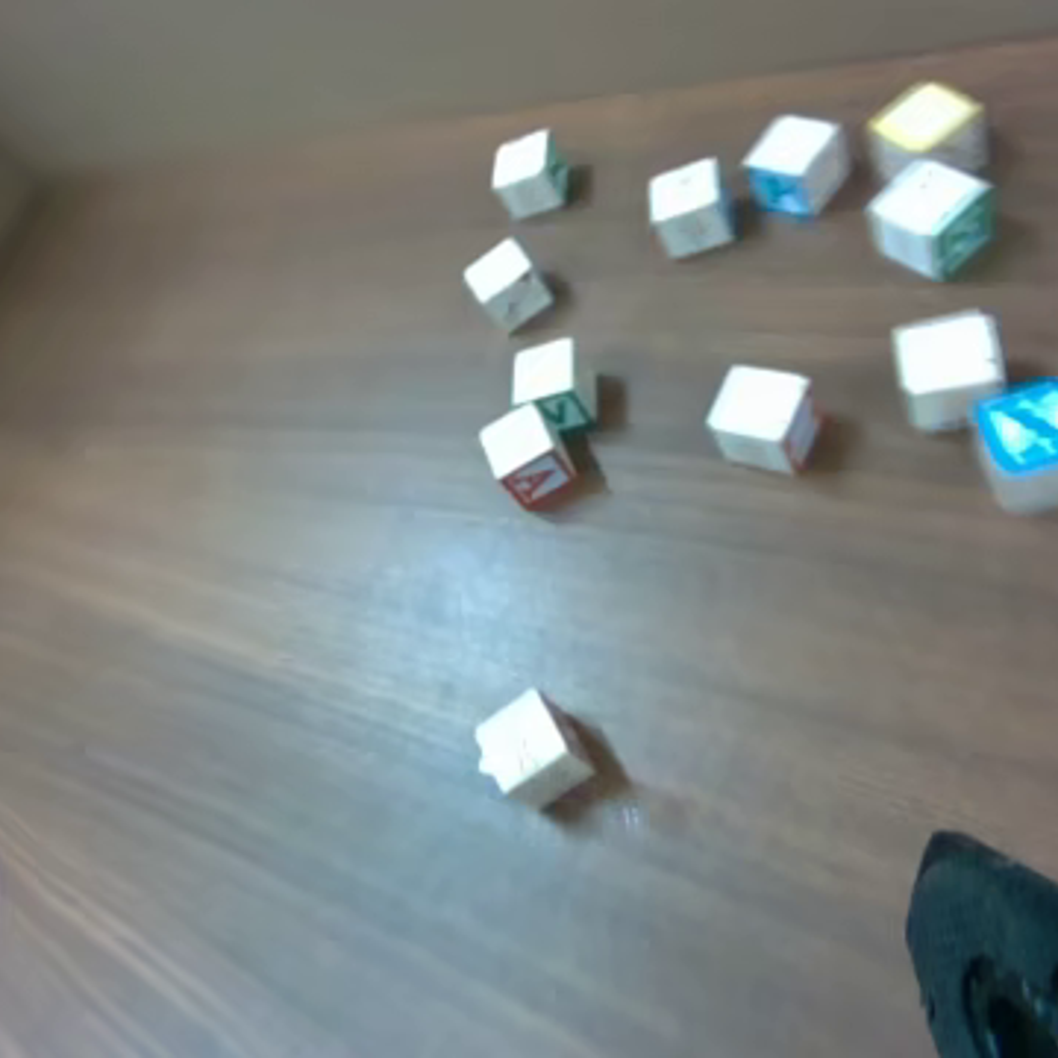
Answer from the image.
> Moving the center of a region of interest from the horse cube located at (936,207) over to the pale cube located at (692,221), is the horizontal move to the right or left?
left
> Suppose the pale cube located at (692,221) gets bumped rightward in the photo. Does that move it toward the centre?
no
